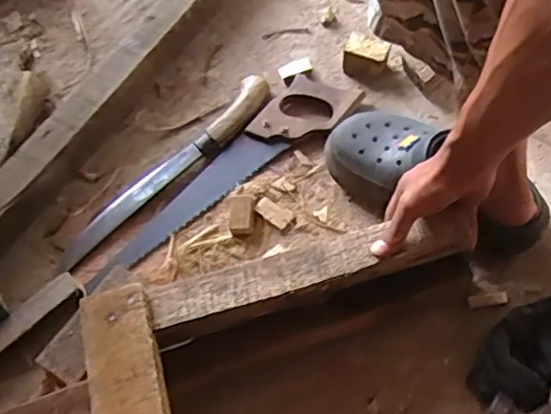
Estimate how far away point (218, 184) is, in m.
0.781
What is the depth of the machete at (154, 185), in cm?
79.8
